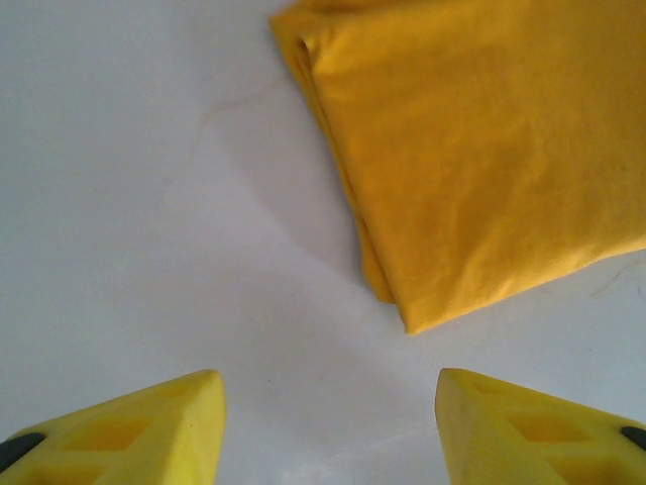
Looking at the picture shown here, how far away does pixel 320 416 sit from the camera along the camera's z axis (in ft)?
0.839

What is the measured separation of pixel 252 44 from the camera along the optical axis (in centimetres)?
26.0

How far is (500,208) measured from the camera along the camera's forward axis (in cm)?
24.5

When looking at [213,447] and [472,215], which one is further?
[472,215]

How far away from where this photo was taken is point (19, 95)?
245mm

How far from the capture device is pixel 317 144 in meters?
0.262

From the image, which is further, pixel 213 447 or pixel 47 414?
pixel 47 414

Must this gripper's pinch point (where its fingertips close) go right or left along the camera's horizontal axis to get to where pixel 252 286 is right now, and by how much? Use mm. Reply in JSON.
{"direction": "left", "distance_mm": 47}

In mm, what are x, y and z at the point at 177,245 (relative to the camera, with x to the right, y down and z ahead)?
(-93, 2, 251)

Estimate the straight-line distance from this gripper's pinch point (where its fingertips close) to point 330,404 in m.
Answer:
0.178

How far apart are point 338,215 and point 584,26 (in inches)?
8.45

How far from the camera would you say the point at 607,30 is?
0.887ft

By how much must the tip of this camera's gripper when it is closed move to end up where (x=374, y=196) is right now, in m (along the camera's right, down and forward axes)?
(0.029, -0.062, 0.146)

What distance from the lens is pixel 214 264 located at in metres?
0.252

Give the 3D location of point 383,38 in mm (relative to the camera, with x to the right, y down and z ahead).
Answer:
(38, -128, 249)

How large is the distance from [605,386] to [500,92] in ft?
0.709

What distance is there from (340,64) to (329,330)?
6.59 inches

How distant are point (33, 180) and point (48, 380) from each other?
124mm

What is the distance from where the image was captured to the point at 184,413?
0.231 ft

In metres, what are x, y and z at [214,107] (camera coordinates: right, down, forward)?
(-0.071, -0.087, 0.256)

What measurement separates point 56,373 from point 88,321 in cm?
3.6

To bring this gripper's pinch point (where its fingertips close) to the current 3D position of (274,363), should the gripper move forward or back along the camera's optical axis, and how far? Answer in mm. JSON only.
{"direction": "forward", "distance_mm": 160}

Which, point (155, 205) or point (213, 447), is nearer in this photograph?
point (213, 447)

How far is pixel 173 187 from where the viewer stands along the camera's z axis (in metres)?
0.252

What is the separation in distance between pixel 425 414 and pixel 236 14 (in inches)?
11.51
